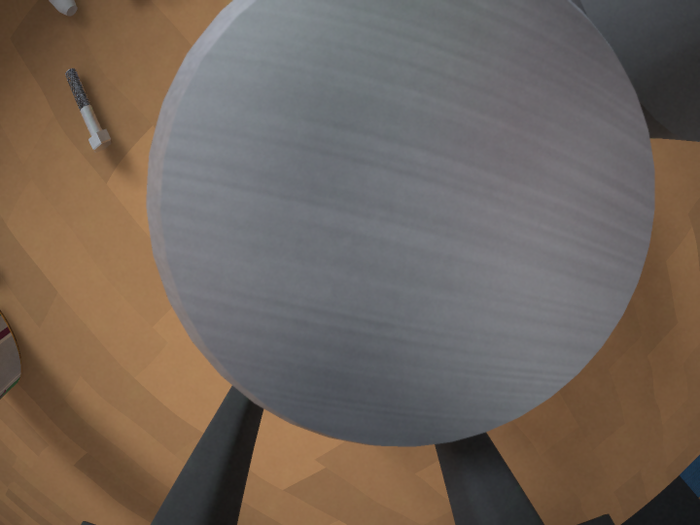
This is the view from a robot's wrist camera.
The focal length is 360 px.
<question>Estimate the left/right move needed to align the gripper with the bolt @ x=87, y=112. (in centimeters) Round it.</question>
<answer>11 left</answer>
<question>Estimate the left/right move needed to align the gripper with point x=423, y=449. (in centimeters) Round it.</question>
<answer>5 right</answer>
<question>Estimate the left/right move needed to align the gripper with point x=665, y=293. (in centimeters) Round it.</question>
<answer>21 right</answer>
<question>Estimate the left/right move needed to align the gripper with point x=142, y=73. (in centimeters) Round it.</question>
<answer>9 left</answer>
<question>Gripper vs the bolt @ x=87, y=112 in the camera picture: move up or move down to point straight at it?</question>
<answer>up</answer>
